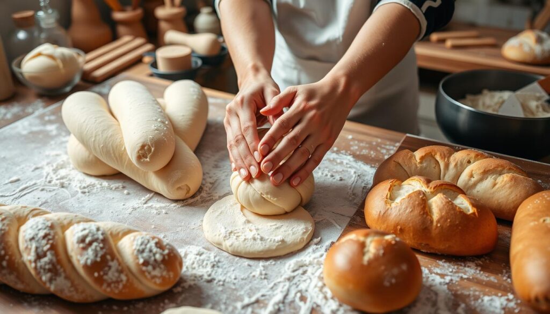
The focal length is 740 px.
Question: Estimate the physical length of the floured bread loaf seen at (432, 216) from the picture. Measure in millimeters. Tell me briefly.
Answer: 204 mm or so.

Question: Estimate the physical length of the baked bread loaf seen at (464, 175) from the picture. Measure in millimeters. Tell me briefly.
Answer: 252 mm or so.

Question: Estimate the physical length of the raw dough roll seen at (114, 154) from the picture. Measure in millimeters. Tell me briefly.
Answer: 276 mm or so.

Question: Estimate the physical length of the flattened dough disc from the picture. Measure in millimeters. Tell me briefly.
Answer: 174 mm or so.

